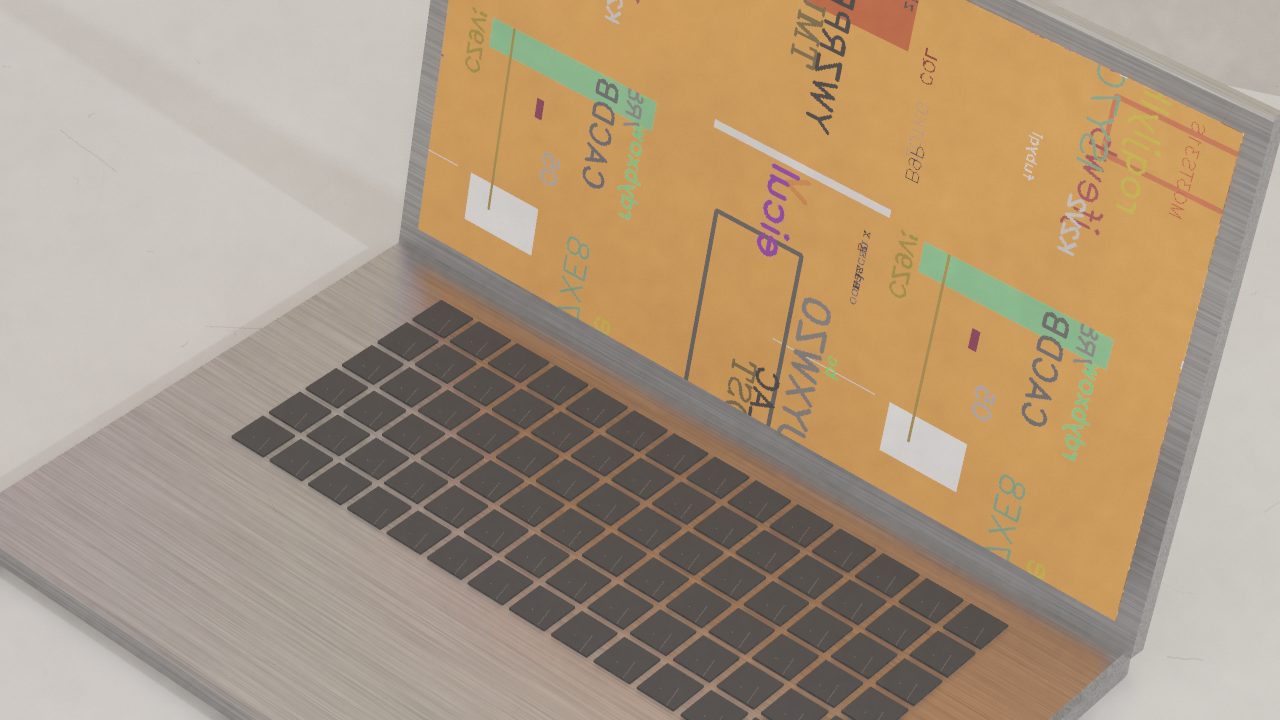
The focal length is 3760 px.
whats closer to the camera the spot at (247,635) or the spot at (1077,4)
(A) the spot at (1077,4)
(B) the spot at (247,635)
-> B
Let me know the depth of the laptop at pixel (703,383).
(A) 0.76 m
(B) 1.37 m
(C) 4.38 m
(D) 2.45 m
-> B
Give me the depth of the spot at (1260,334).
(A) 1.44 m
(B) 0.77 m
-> A
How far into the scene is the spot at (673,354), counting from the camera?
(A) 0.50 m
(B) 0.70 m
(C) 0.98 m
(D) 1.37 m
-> D
